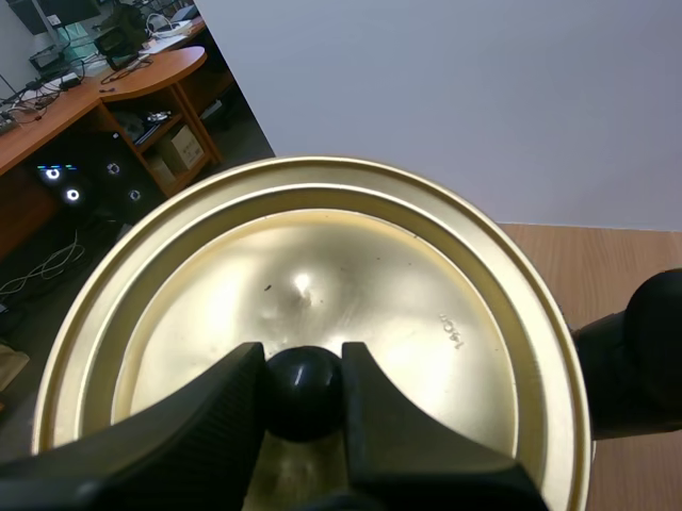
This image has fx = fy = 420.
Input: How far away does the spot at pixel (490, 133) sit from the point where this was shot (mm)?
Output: 495 mm
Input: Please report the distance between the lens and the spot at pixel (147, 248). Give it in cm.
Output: 15.3 cm
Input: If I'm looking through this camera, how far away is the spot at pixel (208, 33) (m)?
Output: 2.364 m
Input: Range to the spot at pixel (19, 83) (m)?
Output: 2.337 m
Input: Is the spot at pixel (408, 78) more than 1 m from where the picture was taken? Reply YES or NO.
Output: NO
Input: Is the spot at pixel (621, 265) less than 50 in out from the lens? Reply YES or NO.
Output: YES
